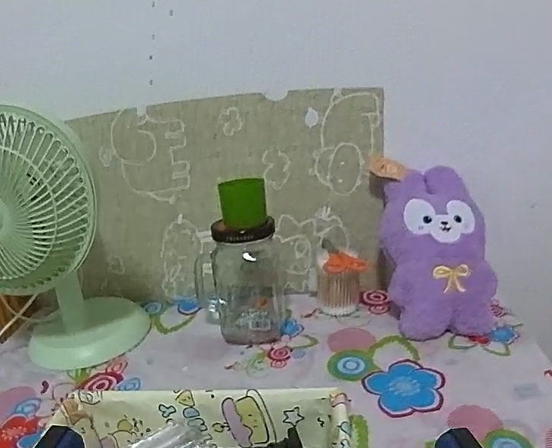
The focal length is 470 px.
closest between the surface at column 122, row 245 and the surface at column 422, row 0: the surface at column 422, row 0
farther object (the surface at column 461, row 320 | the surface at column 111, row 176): the surface at column 111, row 176
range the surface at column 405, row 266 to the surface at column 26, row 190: 16.4 in
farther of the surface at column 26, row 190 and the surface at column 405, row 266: the surface at column 405, row 266
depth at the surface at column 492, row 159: 23.7 in
